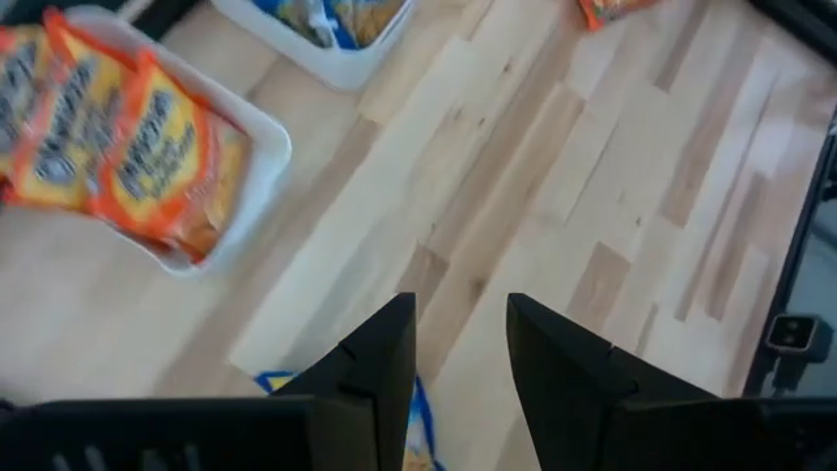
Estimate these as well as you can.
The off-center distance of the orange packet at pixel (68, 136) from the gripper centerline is 256 millimetres left.
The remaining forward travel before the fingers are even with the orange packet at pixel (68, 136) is 200 millimetres.
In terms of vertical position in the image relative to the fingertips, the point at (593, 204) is further up.
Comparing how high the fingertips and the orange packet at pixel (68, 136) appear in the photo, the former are lower.
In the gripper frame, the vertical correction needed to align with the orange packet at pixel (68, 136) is 24 millimetres up.
